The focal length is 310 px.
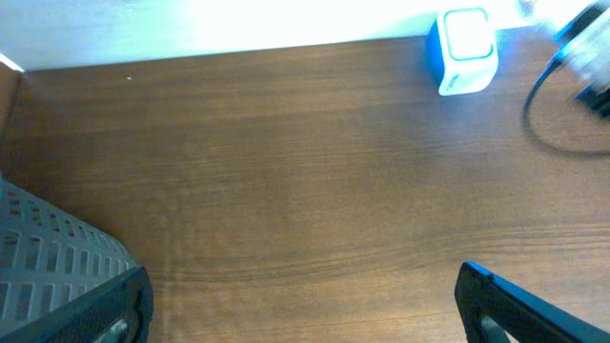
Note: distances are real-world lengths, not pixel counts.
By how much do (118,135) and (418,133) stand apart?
20.52 inches

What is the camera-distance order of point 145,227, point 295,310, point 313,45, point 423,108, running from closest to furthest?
1. point 295,310
2. point 145,227
3. point 423,108
4. point 313,45

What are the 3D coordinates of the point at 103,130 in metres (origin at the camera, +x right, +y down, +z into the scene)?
(-0.361, -0.075, 0.546)

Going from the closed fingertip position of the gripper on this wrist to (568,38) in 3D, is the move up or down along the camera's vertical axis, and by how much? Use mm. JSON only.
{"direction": "up", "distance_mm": 171}

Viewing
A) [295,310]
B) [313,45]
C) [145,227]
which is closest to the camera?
[295,310]

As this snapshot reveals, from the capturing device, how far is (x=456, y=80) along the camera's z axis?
0.51 meters

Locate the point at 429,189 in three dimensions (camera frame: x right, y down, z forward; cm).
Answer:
(19.4, 2.7, 48.7)

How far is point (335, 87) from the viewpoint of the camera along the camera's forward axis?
563mm

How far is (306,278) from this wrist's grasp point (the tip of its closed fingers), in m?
0.37

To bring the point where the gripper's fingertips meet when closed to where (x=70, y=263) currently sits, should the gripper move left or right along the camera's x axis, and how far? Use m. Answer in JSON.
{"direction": "left", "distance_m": 0.228}

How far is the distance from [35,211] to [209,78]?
1.226ft

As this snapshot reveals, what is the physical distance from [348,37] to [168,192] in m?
0.43

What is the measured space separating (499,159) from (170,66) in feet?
2.02

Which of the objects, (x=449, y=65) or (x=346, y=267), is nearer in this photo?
(x=346, y=267)

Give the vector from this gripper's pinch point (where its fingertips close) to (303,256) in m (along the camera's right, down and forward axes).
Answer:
(-0.003, 0.091, 0.360)

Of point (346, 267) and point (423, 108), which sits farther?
point (423, 108)

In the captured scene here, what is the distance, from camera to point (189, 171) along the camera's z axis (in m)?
0.51

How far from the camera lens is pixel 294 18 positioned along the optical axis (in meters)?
0.55

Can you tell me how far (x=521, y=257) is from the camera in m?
0.45

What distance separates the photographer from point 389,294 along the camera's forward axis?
0.43 m

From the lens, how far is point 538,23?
59.7 cm

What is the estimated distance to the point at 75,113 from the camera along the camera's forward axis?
1.839ft

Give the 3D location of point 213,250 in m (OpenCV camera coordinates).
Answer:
(-0.139, 0.117, 0.463)

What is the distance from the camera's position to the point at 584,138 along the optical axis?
1.677ft

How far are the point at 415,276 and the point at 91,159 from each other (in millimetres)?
556

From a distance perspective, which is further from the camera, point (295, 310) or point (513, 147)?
point (513, 147)

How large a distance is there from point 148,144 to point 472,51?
1.847 feet
